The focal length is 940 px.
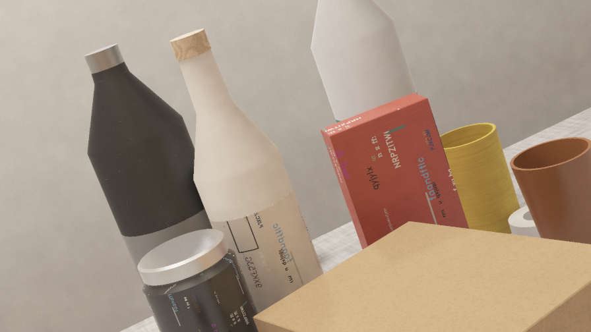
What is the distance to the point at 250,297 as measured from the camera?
745 millimetres

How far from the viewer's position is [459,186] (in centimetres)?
92.8

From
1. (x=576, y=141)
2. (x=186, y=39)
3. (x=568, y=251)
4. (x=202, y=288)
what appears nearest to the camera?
(x=568, y=251)

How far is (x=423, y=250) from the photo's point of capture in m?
0.732

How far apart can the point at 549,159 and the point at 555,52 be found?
2.445ft

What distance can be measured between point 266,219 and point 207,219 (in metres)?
0.069

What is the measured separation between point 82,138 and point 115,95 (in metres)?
0.510

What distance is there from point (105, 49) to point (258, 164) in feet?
0.540

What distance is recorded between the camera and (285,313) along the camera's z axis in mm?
709

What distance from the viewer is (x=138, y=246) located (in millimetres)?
807

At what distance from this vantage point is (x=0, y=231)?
1.255 meters

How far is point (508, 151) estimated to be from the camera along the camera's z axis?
1.183 m

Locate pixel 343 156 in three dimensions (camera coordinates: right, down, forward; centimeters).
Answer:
(4.2, -0.8, 81.9)

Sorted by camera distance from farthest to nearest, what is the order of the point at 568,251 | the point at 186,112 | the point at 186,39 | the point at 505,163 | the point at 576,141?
the point at 186,112, the point at 505,163, the point at 576,141, the point at 186,39, the point at 568,251

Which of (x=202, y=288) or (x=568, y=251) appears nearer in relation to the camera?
(x=568, y=251)

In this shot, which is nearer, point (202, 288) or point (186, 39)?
point (202, 288)

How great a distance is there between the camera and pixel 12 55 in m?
1.232

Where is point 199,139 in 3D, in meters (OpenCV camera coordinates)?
(-0.079, -0.022, 0.773)

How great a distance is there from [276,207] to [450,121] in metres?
0.755

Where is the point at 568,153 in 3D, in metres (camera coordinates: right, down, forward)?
(0.240, -0.011, 0.824)

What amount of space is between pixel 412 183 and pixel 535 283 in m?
0.235

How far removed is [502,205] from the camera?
92.9cm
